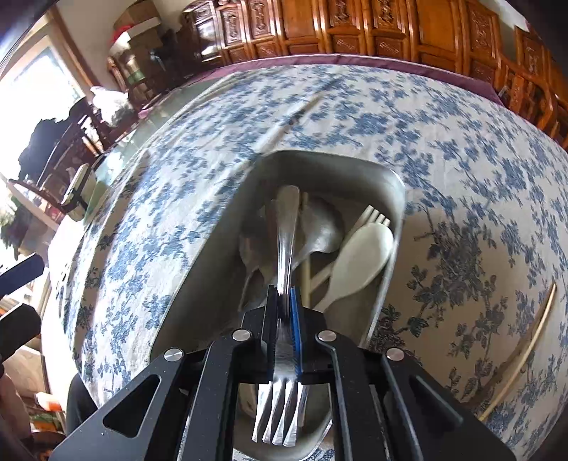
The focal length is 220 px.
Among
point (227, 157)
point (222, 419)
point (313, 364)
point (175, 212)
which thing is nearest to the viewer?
point (222, 419)

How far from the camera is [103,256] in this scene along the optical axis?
25.8 centimetres

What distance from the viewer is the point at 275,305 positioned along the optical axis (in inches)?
4.04

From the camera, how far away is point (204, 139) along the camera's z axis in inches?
12.97

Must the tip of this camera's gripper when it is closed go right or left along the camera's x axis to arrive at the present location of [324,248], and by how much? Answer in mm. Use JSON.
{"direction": "right", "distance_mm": 31}

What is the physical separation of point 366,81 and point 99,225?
1.935 feet

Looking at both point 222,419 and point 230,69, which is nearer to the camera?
point 222,419

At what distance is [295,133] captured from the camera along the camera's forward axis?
0.27 metres

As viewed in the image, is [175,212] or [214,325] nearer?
[214,325]

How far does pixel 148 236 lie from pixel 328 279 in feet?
0.75

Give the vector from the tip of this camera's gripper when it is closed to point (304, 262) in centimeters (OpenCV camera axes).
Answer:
(1.5, -2.0, 3.2)

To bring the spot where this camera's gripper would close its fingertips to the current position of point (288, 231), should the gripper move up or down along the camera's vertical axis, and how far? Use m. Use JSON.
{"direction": "up", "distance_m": 0.042}

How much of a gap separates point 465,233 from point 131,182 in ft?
1.63

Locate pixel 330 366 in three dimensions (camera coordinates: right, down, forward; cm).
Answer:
(1.7, 4.6, 6.8)

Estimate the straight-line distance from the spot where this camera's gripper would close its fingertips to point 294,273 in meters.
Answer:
0.04

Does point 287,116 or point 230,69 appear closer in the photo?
point 287,116

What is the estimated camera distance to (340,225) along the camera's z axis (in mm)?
173

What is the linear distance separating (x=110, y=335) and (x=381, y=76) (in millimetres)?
639

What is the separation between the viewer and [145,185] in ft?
1.03

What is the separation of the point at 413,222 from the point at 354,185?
66 millimetres

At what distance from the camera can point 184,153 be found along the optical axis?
1.068ft

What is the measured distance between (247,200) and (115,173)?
0.47 meters

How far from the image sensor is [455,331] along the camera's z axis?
11.7 cm

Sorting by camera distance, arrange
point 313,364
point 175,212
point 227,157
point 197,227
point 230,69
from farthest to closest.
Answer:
1. point 230,69
2. point 227,157
3. point 175,212
4. point 197,227
5. point 313,364

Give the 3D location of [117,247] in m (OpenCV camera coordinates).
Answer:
(-0.247, 0.012, 0.258)

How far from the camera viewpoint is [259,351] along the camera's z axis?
0.250 ft

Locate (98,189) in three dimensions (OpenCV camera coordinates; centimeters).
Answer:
(-47.9, -12.9, 40.6)
